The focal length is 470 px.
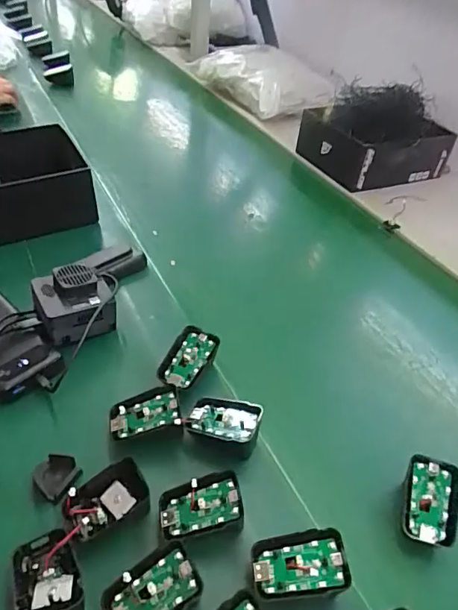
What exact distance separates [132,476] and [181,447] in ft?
0.248

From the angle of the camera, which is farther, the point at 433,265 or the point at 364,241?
the point at 364,241

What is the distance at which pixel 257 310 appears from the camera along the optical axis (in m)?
1.549

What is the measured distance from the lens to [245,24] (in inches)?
62.73

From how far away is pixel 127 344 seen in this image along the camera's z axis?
0.554 m

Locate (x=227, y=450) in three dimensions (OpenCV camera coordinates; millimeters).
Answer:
(-1, 142, 457)

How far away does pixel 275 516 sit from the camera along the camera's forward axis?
441mm

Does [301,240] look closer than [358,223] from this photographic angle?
No

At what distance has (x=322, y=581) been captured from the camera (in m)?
0.340

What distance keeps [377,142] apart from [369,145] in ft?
0.117

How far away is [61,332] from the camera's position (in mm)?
509

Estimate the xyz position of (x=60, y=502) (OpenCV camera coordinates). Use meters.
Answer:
(-0.144, 0.169, 0.400)

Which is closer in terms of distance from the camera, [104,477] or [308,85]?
[104,477]

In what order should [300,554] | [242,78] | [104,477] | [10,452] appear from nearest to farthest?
[300,554]
[104,477]
[10,452]
[242,78]

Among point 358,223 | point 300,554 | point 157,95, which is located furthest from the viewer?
point 157,95

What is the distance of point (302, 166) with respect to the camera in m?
0.978

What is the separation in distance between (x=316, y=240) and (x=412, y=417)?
67.8 centimetres

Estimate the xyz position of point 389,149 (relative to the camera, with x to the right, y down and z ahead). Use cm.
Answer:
(29.7, -28.7, 86.8)

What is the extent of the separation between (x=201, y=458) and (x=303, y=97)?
0.951 metres

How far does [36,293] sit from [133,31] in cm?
153.0

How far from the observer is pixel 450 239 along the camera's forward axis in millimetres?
796

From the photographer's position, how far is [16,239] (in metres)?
0.692

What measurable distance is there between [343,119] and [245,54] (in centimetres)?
51.9
